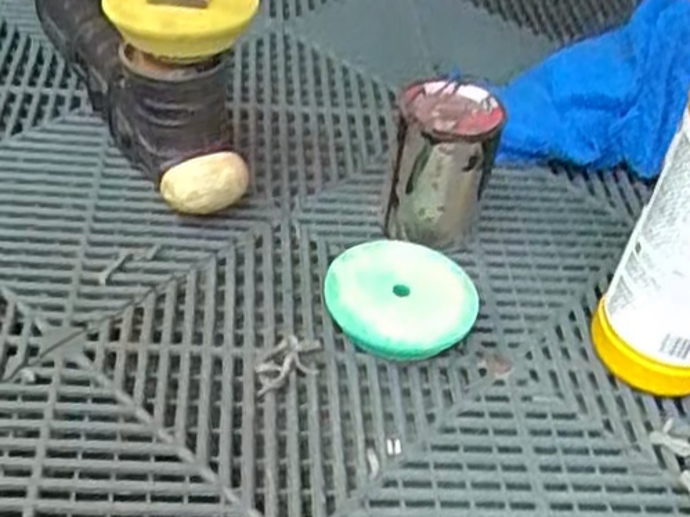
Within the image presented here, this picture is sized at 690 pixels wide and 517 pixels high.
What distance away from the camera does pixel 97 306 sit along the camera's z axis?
0.60 metres

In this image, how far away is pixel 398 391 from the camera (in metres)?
0.59

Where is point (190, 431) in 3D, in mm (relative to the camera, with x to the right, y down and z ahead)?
(-89, 100, 541)

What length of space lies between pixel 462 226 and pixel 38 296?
0.973ft

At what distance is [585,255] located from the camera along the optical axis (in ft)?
2.32

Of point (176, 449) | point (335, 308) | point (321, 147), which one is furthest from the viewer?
point (321, 147)

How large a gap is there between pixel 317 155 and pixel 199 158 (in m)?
0.14

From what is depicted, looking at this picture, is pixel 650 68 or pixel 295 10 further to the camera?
pixel 295 10

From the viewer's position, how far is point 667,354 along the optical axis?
582 mm

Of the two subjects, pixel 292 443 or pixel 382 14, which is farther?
pixel 382 14

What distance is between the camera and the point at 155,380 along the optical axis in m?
0.56

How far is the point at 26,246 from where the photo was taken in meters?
0.65

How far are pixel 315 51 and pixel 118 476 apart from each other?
485 millimetres

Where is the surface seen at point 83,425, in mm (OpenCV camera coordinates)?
(-149, 95, 533)

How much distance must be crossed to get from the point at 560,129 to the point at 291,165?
22.5 cm

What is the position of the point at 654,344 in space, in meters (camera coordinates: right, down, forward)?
(0.188, 0.052, 0.579)

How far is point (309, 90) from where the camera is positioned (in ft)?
2.72

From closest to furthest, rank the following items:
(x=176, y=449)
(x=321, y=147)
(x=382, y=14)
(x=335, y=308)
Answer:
1. (x=176, y=449)
2. (x=335, y=308)
3. (x=321, y=147)
4. (x=382, y=14)

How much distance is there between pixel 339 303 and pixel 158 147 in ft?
0.58

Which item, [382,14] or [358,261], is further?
[382,14]

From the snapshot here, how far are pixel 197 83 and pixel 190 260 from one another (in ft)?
0.40

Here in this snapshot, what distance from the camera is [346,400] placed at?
1.924ft

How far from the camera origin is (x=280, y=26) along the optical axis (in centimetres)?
89.1
